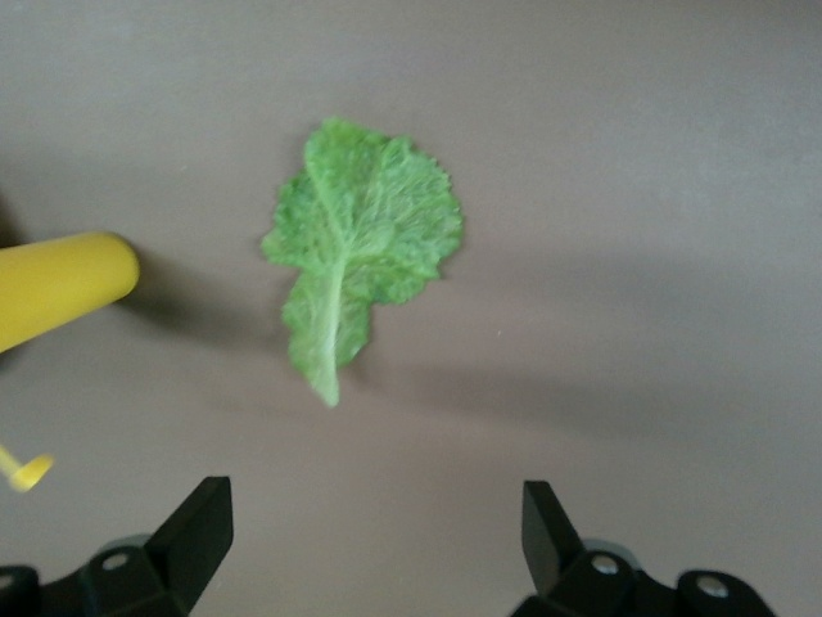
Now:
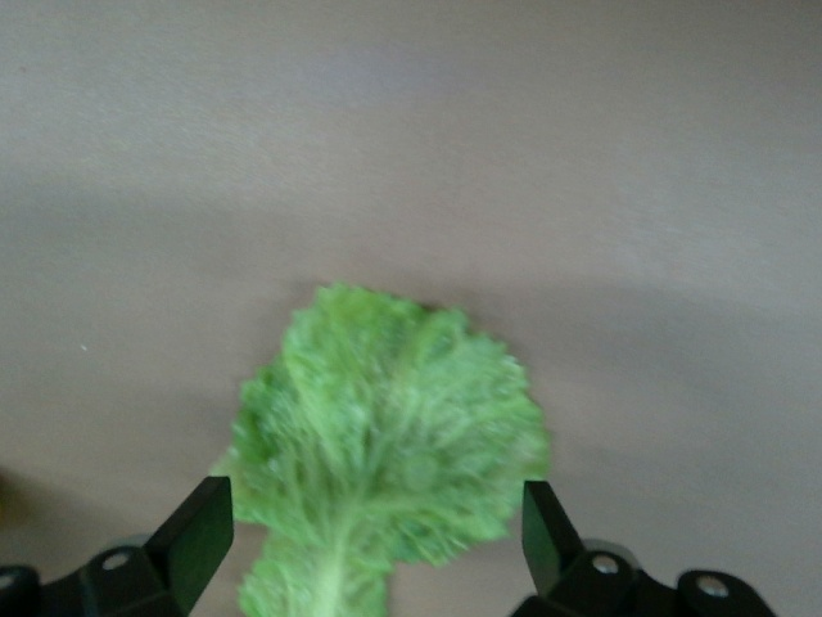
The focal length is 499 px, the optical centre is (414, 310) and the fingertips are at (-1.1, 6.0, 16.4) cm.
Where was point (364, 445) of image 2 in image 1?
[352, 217]
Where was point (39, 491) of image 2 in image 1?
[161, 260]
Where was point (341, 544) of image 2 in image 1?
[339, 276]
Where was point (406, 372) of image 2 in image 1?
[376, 175]
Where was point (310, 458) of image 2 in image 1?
[321, 229]
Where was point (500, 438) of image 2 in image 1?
[433, 218]
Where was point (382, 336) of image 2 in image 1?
[362, 156]
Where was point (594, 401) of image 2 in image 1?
[490, 197]
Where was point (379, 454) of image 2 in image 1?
[361, 223]
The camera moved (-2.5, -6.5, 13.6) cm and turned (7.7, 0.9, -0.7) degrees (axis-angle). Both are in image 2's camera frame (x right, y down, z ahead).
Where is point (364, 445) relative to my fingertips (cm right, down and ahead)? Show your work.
Same point in image 1: (352, 217)
Lens distortion: small
Corrected for the turn = (352, 217) rotated by (-7.7, -0.9, 0.7) degrees = (346, 284)
Parallax in y = 284 − 445 = -161 px
Pixels from centre = 284 − 310 = -26 px
Depth = (focal length × move down − pixels from centre × move ahead) ÷ parallax = (499 × (-6.5) − (-26) × 13.6) ÷ (-161) = (-3243.5 − (-353.6)) ÷ (-161) = -2889.9 ÷ (-161) = 17.9 cm
Right of the camera = (x − centre x) × depth ÷ focal length = (364 − 414) × 17.9 ÷ 499 = -1.8 cm
Down from the camera = (y − centre y) × depth ÷ focal length = (445 − 310) × 17.9 ÷ 499 = 4.8 cm
Offset = (right, down, depth) − fingertips = (-1.8, 4.8, 17.9) − (-1.1, 6.0, 16.4) = (-0.7, -1.2, 1.5) cm
Is that point where the fingertips would close? no
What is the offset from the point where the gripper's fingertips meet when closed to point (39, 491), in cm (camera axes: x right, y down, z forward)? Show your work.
Same point in image 1: (161, 260)
Lens distortion: small
Corrected for the turn = (161, 260) rotated by (-7.7, -0.9, 0.7) degrees = (153, 324)
Parallax in y = 324 − 491 = -167 px
Pixels from centre = 324 − 310 = 14 px
Depth = (focal length × move down − pixels from centre × move ahead) ÷ parallax = (499 × (-6.5) − 14 × 13.6) ÷ (-167) = (-3243.5 − 190.4) ÷ (-167) = -3433.9 ÷ (-167) = 20.6 cm
Right of the camera ≈ -15.7 cm
Down from the camera ≈ 7.6 cm
Offset = (right, down, depth) − fingertips = (-15.7, 7.6, 20.6) − (-1.1, 6.0, 16.4) = (-14.6, 1.6, 4.2) cm
Is that point where the fingertips would close? no
